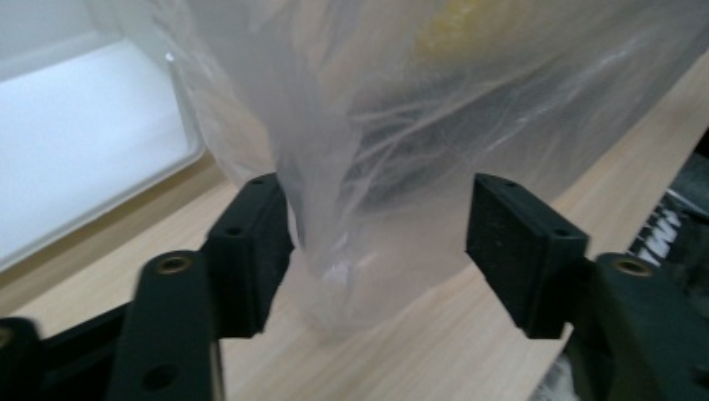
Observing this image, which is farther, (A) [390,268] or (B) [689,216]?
(B) [689,216]

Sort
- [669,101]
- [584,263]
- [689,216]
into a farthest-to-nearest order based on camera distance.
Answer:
1. [669,101]
2. [689,216]
3. [584,263]

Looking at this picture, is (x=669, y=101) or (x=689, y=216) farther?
(x=669, y=101)

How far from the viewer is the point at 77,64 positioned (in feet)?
1.00

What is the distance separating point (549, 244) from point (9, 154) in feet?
1.08

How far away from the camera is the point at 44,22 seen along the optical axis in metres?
0.30

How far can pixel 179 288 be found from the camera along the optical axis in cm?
6.5

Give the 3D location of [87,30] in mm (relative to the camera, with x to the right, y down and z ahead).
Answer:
(-236, -151, 319)

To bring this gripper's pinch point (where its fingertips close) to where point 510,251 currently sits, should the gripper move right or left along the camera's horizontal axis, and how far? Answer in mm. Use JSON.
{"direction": "right", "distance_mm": 28}

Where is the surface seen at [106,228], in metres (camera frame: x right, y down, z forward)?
(-0.156, 0.017, 0.225)

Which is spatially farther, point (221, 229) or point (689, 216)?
point (689, 216)

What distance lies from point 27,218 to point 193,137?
110 millimetres

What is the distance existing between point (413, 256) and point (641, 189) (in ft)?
0.66

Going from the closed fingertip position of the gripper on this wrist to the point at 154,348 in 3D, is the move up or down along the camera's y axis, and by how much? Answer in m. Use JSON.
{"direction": "down", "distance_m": 0.020}

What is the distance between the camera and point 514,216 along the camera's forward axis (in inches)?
3.34

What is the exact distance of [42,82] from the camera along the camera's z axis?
288 mm

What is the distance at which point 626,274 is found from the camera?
68 mm

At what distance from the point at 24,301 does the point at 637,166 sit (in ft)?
1.43

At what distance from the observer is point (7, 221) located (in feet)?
0.73

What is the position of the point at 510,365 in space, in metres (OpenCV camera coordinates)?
(0.087, 0.092, 0.201)

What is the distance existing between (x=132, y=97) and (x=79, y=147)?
0.06 meters

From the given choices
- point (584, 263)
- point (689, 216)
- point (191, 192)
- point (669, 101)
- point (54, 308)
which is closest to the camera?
point (584, 263)

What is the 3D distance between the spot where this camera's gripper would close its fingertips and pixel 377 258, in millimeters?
112

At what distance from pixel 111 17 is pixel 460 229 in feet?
1.12

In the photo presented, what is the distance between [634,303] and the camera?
6.1 centimetres

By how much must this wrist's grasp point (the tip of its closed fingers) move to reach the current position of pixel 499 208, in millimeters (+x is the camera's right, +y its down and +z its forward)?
(26, 0, -20)

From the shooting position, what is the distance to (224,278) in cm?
7.6
